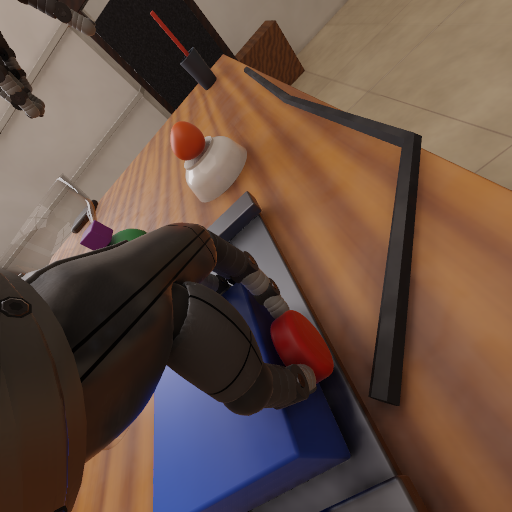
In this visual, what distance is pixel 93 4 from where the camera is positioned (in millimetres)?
2009

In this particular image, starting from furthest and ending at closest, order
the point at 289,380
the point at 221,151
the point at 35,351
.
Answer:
the point at 221,151 > the point at 289,380 > the point at 35,351

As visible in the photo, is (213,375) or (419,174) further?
(419,174)

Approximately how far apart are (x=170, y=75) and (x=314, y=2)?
1875 mm

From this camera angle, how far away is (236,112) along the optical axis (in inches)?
21.14

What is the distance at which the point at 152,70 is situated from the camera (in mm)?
1298

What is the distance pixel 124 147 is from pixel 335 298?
5.817 feet

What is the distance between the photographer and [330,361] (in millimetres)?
147

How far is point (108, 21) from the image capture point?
1.156 metres

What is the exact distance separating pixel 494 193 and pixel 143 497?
0.345m

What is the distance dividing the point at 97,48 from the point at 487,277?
6.226 ft

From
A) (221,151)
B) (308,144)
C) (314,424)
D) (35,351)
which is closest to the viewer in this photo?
(35,351)

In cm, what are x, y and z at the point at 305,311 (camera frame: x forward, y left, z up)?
(19.6, -3.5, -4.0)

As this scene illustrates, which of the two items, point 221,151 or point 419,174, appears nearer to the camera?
point 419,174

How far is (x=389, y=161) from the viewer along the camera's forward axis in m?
0.231

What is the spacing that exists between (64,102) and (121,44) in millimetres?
464

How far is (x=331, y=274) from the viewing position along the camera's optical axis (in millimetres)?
215

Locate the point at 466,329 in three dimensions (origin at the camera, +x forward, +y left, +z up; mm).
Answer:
(144, -111, -39)

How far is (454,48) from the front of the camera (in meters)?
1.310

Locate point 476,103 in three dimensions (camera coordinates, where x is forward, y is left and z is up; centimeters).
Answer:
(109.2, -87.9, 60.8)

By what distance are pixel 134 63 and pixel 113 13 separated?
0.579 feet

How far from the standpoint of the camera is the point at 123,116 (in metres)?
1.509

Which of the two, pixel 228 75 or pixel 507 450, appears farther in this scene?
pixel 228 75
